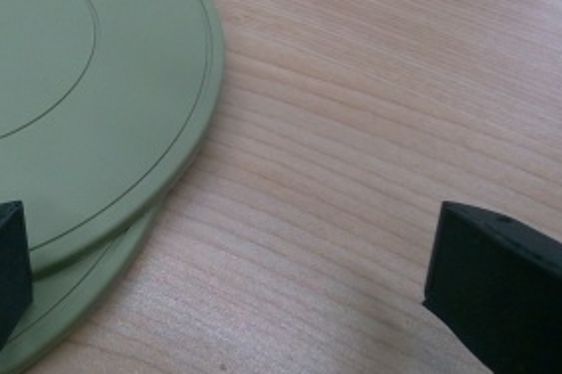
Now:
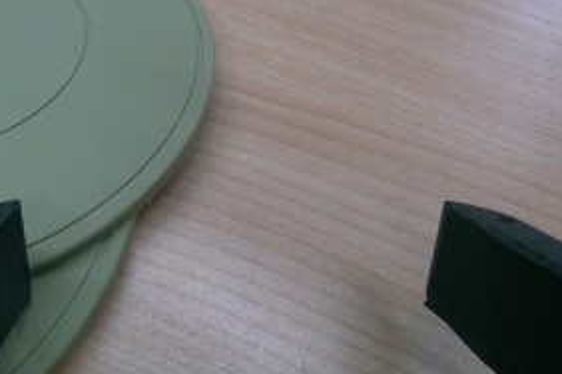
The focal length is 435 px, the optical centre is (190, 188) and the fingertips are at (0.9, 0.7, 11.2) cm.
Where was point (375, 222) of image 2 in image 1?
[396, 188]
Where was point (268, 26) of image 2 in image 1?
[296, 2]
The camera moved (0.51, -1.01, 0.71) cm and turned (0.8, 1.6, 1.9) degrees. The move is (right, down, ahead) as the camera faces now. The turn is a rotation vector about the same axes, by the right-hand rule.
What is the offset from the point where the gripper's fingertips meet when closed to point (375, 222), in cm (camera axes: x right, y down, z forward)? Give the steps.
Same point in image 1: (396, 188)
Lens distortion: small
Without the rotation = (396, 188) rotated by (-0.8, -1.6, -1.9) degrees = (381, 187)
Disparity in y = 187 - 222 = -35 px
Pixels from centre = 187 - 188 = -1 px
Depth = (focal length * move down - pixels from centre * move ahead) / disparity = (435 * (-1.01) - (-1) * 0.71) / (-35) = (-439.35 - (-0.71)) / (-35) = -438.64 / (-35) = 12.5 cm
Right of the camera = (x - centre x) * depth / focal length = (375 - 190) * 12.5 / 435 = 5.3 cm
Down from the camera = (y - centre y) * depth / focal length = (222 - 188) * 12.5 / 435 = 1.0 cm
From the fingertips = (right, down, depth) - fingertips = (5.3, 1.0, 12.5) - (0.9, 0.7, 11.2) = (4.4, 0.3, 1.3) cm
Would the fingertips close on that exact spot? maybe
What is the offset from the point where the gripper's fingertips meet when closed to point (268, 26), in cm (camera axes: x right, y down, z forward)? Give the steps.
Same point in image 1: (296, 2)
Lens distortion: small
Without the rotation = (296, 2) rotated by (-0.8, -1.6, -1.9) degrees = (277, 7)
Disparity in y = 7 - 26 = -19 px
Pixels from centre = 7 - 188 = -181 px
Depth = (focal length * move down - pixels from centre * move ahead) / disparity = (435 * (-1.01) - (-181) * 0.71) / (-19) = (-439.35 - (-128.51)) / (-19) = -310.84 / (-19) = 16.4 cm
Right of the camera = (x - centre x) * depth / focal length = (268 - 190) * 16.4 / 435 = 2.9 cm
Down from the camera = (y - centre y) * depth / focal length = (26 - 188) * 16.4 / 435 = -6.1 cm
From the fingertips = (right, down, depth) - fingertips = (2.9, -6.1, 16.4) - (0.9, 0.7, 11.2) = (2.0, -6.8, 5.2) cm
Would the fingertips close on that exact spot? no
